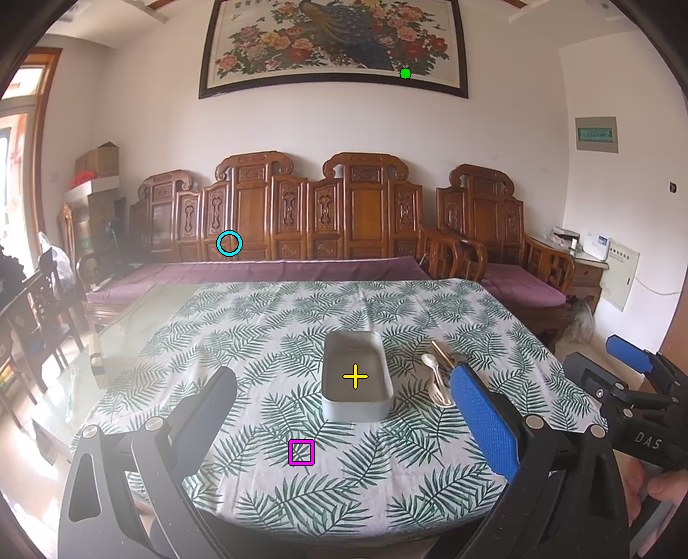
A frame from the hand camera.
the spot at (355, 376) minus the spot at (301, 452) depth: 159 millimeters
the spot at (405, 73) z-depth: 1208 millimeters
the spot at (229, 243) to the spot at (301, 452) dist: 1456 millimeters
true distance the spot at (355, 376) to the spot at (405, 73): 1737 millimeters
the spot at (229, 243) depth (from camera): 1532 millimeters
